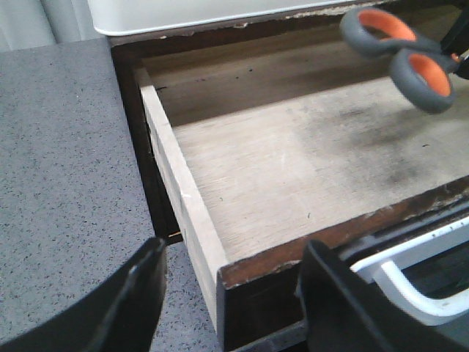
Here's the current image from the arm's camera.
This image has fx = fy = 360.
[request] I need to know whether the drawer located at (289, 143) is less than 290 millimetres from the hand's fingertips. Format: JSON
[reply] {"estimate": true}
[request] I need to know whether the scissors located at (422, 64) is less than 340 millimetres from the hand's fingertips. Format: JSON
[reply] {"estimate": true}
